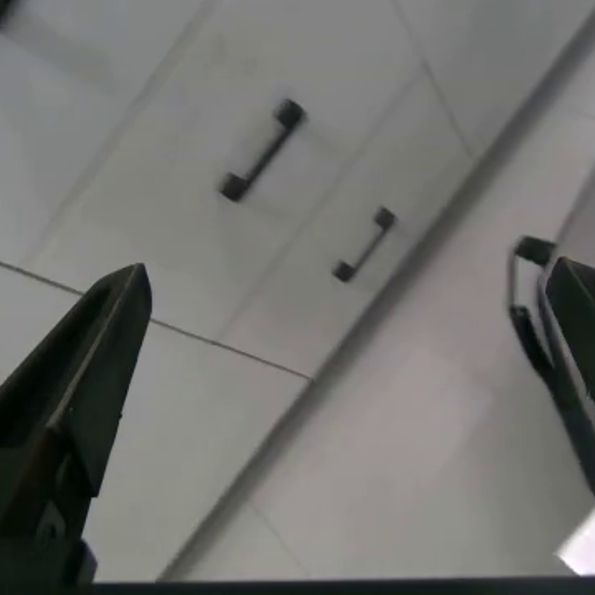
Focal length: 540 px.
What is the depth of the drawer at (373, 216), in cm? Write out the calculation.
Actual size ≈ 35.4 cm
Edge pixels: (267, 359), (448, 117)
Size in pixels = sqrt((448 - 267)^2 + (359 - 117)^2) = 302 px
Distance = focal length * actual size / size in pixels = 540 * 35.4 / 302 = 63.3 cm
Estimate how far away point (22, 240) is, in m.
0.392
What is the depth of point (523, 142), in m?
0.817
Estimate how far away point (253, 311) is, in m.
0.584
